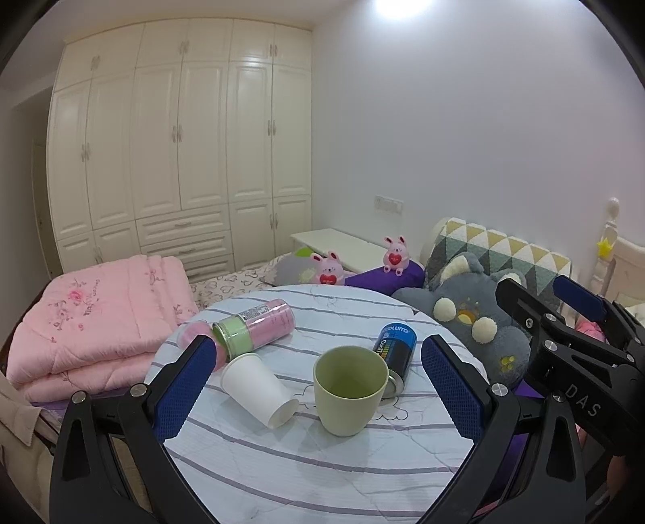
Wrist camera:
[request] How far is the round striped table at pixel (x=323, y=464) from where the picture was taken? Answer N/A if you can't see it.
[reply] 8.3 in
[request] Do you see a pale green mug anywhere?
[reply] yes
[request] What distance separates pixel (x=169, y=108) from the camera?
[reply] 52.7 in
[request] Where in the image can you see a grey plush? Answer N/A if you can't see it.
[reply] (x=471, y=314)
